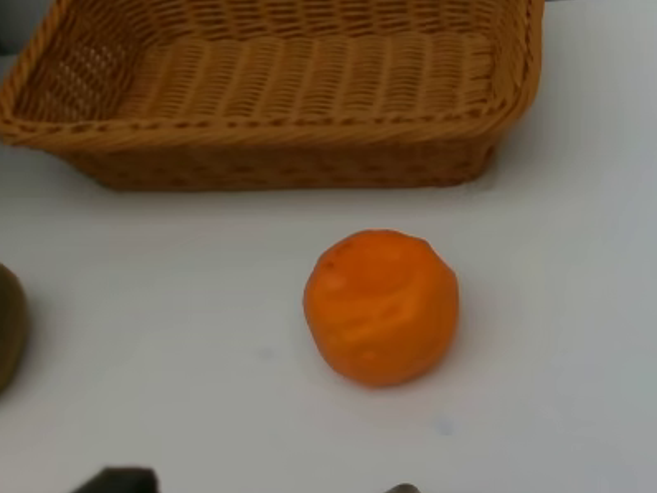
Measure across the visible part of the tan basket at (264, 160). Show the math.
True size ≈ 29.2 cm
Edge pixels: (3, 80), (541, 52)
Size in the image = sqrt((541 - 3)^2 + (80 - 52)^2) = 539 px
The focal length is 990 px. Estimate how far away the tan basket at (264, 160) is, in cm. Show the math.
Distance from the camera = focal length * true size / size in the image = 990 * 29.2 / 539 = 53.6 cm
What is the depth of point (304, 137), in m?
0.494
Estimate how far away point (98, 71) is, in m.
0.617
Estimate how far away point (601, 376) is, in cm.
45.7
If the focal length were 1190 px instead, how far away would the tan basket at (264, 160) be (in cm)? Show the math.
Distance from the camera = focal length * true size / size in the image = 1190 * 29.2 / 539 = 64.5 cm
